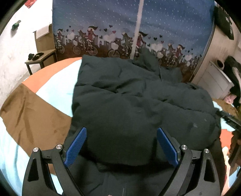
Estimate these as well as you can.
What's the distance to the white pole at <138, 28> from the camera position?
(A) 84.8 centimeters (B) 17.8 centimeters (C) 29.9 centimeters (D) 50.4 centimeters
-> D
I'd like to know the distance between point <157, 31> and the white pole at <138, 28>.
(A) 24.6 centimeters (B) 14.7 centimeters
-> B
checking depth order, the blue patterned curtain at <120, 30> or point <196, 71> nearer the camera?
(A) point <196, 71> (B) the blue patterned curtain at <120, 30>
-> B
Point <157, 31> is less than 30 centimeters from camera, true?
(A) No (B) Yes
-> A
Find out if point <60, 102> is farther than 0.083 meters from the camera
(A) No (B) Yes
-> B
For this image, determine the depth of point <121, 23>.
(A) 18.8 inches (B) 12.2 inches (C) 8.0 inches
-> A
